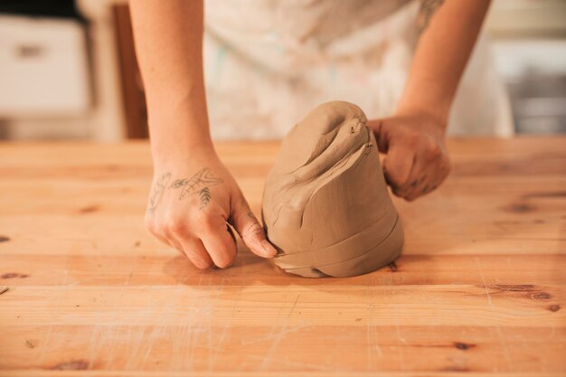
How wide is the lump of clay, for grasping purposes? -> Around 116mm, I'd say.
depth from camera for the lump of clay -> Depth: 710mm.
